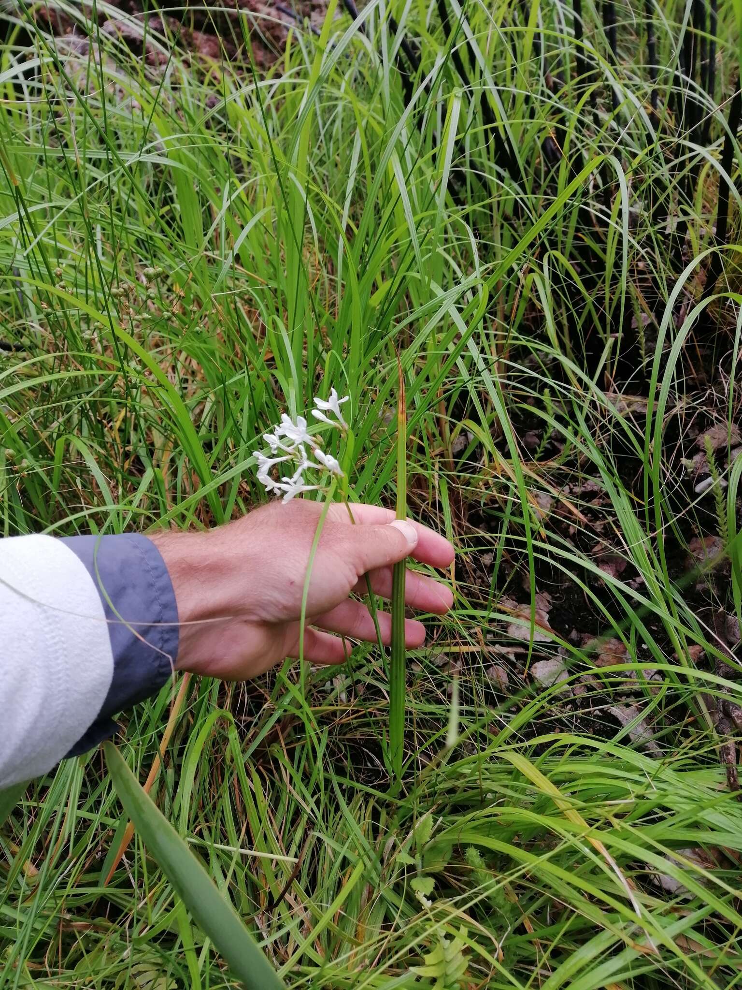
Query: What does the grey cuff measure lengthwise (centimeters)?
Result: Around 10.8 cm, longest side.
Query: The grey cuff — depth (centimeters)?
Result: The depth is 55.7 cm.
